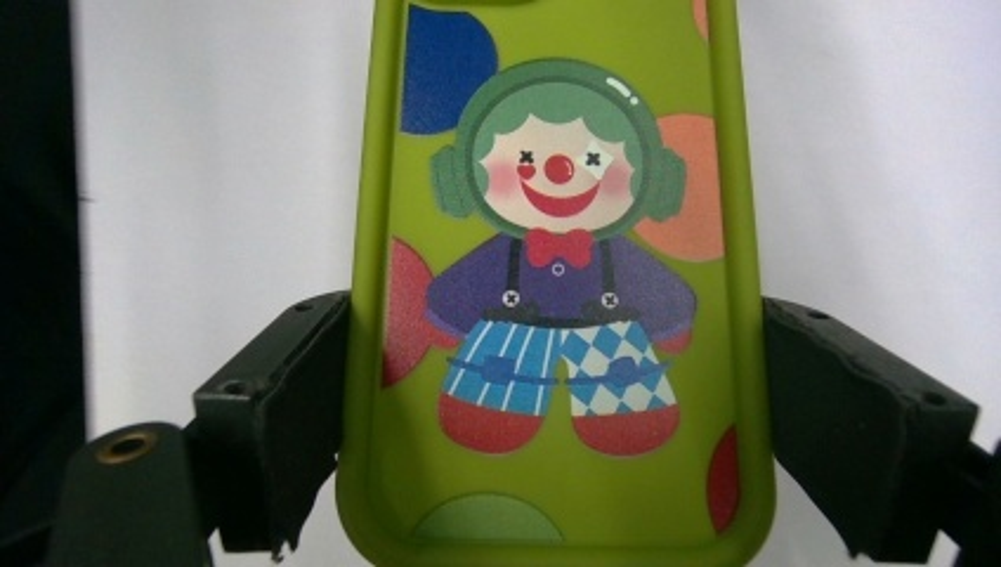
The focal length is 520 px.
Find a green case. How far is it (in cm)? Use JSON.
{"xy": [558, 400], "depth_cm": 7.9}
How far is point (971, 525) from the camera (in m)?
0.055
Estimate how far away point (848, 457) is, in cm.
6.4
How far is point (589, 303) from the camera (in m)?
0.083
